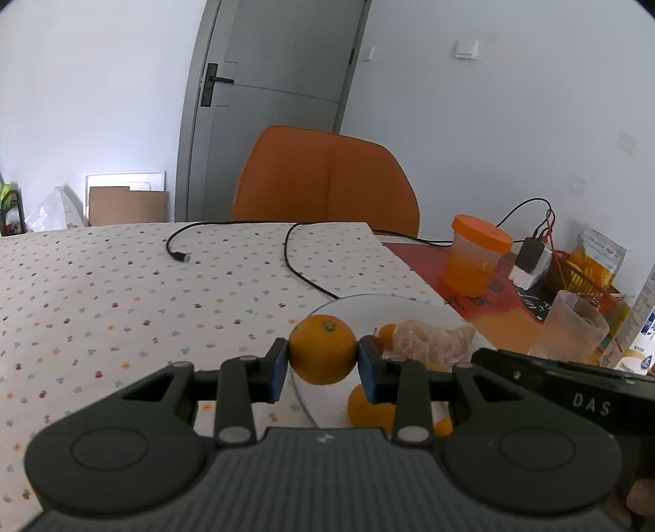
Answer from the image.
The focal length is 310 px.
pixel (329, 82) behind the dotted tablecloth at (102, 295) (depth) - 121.3 cm.
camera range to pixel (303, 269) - 39.8 cm.
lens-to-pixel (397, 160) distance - 124.4 cm.
